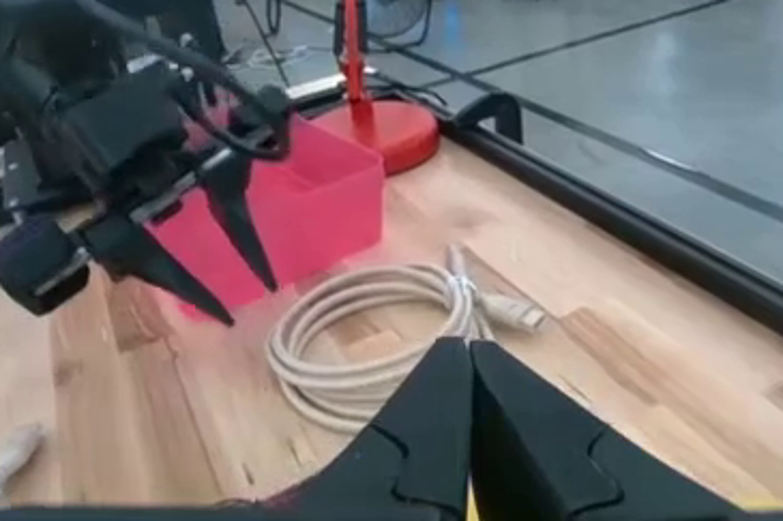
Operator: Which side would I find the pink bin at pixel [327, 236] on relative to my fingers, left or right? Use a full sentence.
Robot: The lateral correction needed for the pink bin at pixel [327, 236] is to the left.
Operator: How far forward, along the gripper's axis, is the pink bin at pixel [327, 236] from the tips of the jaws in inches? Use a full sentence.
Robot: Ignoring sideways offset, the pink bin at pixel [327, 236] is ahead of the fingertips along the gripper's axis by 15.4 inches.
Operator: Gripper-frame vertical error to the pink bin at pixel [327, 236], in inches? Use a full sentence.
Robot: In the tool frame, the vertical correction needed to align with the pink bin at pixel [327, 236] is 4.5 inches down.
